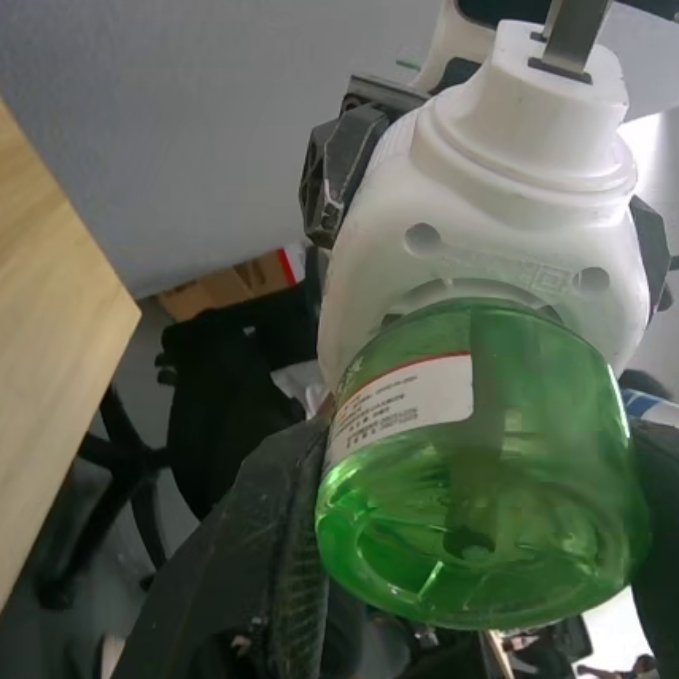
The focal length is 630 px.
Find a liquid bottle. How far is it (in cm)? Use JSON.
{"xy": [474, 477], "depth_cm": 7.2}
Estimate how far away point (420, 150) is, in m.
0.092
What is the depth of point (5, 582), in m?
0.291
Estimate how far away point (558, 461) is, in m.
0.071
